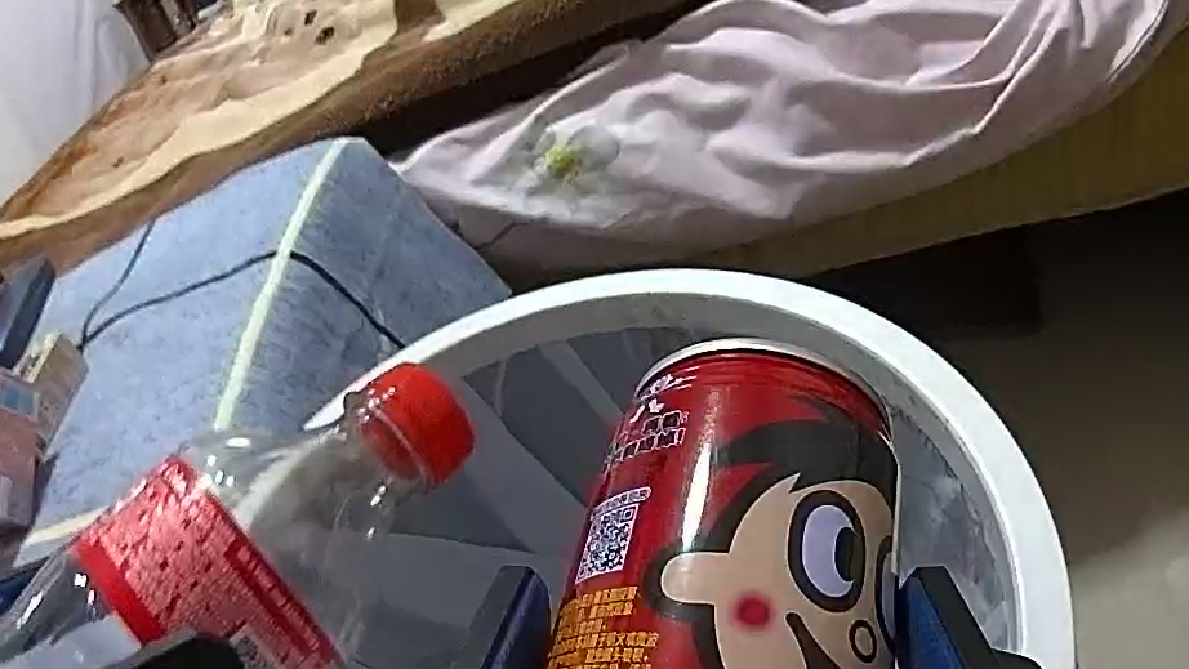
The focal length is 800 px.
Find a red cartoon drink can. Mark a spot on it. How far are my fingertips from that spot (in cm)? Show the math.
Where the fingertips would meet: pixel (718, 608), depth ≈ 12.9 cm
Red cartoon drink can: pixel (721, 646), depth ≈ 8.9 cm
Ahead = object depth - fingertip depth = 8.9 - 12.9 = -4.0 cm
Right of the fingertips ≈ 0.0 cm
Down from the fingertips ≈ -0.7 cm
Distance = √(ahead² + right² + down²) = √((-4.0)² + 0.0² + (-0.7)²) = 4.1 cm
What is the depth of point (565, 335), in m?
0.256
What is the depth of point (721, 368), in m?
0.119
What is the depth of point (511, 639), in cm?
9.6
